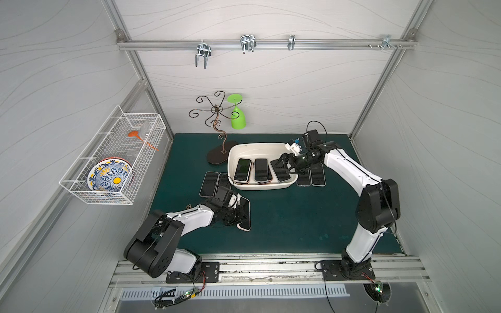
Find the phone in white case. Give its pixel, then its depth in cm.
(301, 181), 101.2 cm
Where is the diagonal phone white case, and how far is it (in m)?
(317, 178), 1.008 m
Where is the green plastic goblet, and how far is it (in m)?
(238, 120), 1.017 m
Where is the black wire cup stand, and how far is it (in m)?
(218, 108), 0.917 m
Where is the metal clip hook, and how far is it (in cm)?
(248, 42), 78.5 cm
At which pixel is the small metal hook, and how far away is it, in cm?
(291, 43), 80.4 cm
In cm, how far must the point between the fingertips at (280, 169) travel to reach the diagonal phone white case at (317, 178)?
26.2
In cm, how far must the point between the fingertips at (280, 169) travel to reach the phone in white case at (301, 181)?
20.6
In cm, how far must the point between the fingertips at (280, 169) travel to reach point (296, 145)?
13.1
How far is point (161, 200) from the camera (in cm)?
99.9
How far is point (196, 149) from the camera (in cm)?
115.0
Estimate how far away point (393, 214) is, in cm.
50.4
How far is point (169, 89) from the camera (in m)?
1.005
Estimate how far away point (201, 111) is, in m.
0.918
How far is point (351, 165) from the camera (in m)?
0.574
